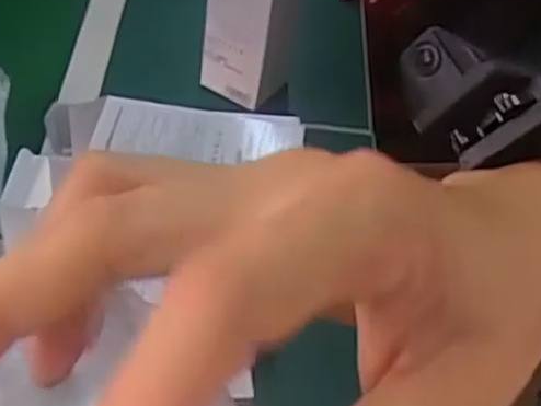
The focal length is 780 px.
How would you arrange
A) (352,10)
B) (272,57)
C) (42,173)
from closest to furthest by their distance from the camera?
(42,173) → (272,57) → (352,10)

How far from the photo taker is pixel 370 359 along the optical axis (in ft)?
0.56

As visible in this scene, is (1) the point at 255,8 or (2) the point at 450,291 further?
(1) the point at 255,8

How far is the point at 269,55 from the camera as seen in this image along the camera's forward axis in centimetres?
80.1

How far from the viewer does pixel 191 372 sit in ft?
0.42

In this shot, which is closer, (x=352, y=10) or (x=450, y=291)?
(x=450, y=291)

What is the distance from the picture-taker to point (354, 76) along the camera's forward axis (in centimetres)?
90.7

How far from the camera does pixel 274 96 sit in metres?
0.86

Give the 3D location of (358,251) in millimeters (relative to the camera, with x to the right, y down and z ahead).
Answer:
(16, 9, 146)

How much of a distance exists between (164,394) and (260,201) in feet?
0.15

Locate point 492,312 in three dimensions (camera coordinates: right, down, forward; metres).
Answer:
(0.047, 0.023, 0.168)

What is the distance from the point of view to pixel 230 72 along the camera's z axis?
787 millimetres

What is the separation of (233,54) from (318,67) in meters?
0.12

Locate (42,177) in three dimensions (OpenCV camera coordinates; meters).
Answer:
(-0.189, -0.021, 0.641)

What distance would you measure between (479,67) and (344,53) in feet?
2.21

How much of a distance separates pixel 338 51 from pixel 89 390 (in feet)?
2.52

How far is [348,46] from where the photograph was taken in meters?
0.91

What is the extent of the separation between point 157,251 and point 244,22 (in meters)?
0.62

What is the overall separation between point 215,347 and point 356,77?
80.3 cm

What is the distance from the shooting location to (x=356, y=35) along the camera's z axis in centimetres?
93.0

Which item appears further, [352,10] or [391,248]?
[352,10]

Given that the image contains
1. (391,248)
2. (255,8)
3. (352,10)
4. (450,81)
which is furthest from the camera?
(352,10)

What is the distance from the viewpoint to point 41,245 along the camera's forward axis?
0.488 feet
